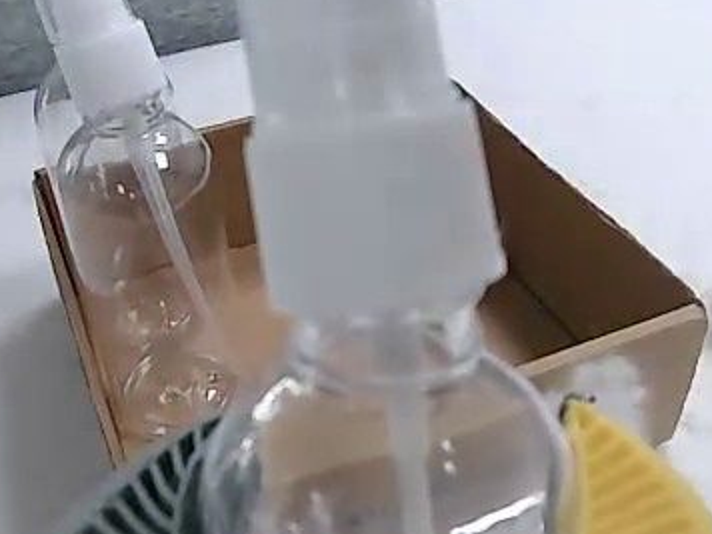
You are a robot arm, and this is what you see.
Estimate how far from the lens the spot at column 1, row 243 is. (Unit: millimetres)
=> 355 millimetres
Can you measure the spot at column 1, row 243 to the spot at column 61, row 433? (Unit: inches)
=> 4.3 inches
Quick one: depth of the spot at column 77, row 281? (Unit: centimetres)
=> 26.7 centimetres
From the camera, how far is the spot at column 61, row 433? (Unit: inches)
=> 11.0 inches
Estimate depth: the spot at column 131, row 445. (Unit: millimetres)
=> 272 millimetres
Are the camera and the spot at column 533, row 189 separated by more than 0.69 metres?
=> no
